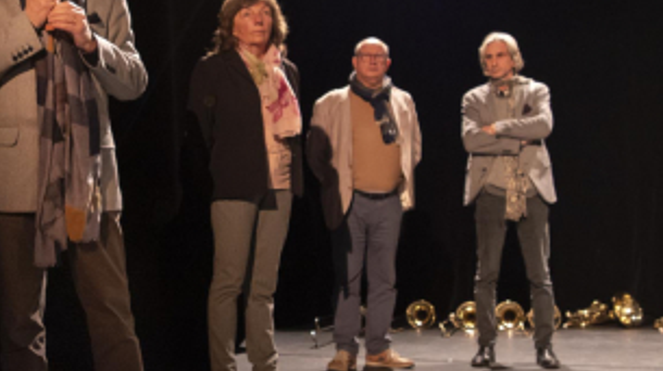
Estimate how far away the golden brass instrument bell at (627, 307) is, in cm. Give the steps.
Endpoints: (628, 292), (628, 327)
Actual size: about 24.3 cm
Size in the image = 327 - 292 = 35 px
Focal length: about 1020 px
Depth = focal length * actual size / size in the image = 1020 * 24.3 / 35 = 708.2 cm
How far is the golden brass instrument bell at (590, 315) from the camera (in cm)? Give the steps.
Endpoints: (564, 325), (611, 312)
Actual size: about 34.3 cm
Size in the image = sqrt((611 - 564)^2 + (325 - 312)^2) = 49 px
Depth = focal length * actual size / size in the image = 1020 * 34.3 / 49 = 714.0 cm
